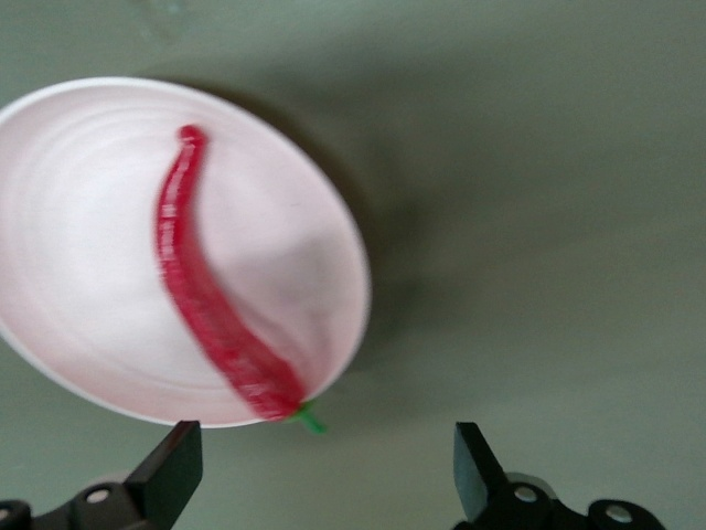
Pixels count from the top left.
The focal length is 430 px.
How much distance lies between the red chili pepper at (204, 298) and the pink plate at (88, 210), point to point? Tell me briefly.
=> Around 0.072 m.
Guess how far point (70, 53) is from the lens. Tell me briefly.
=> 0.185 m from the camera.
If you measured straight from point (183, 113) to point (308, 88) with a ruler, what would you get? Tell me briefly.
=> About 0.055 m.
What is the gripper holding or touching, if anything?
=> The gripper doesn't appear to be holding anything.
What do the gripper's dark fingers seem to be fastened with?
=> Metal screws or bolts
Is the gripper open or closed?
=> The gripper is open.
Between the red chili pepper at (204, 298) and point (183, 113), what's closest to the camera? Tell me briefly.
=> Point (183, 113) sits closer.
